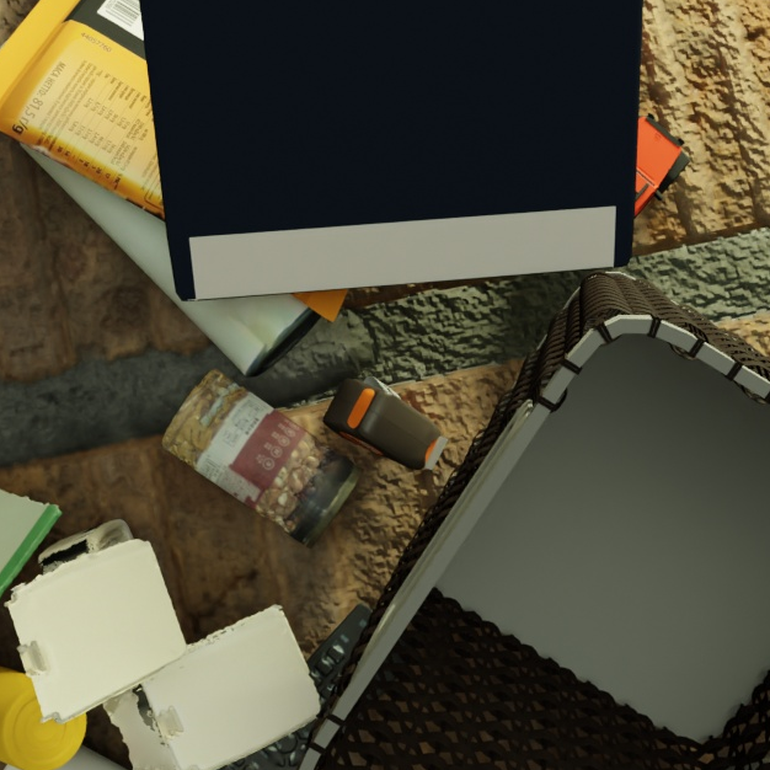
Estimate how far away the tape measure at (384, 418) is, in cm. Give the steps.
Opposite edges: (334, 395), (442, 451)
Actual size ≈ 7.1 cm
Size in the image = sqrt((442 - 334)^2 + (451 - 395)^2) = 122 px
Focal length ≈ 1130 px
Distance from the camera = focal length * actual size / size in the image = 1130 * 7.1 / 122 = 65.8 cm
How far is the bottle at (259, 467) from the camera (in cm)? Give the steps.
Opposite edges: (183, 401), (341, 508)
Actual size ≈ 11.0 cm
Size in the image = sqrt((341 - 183)^2 + (508 - 401)^2) = 191 px
Distance from the camera = focal length * actual size / size in the image = 1130 * 11.0 / 191 = 65.1 cm
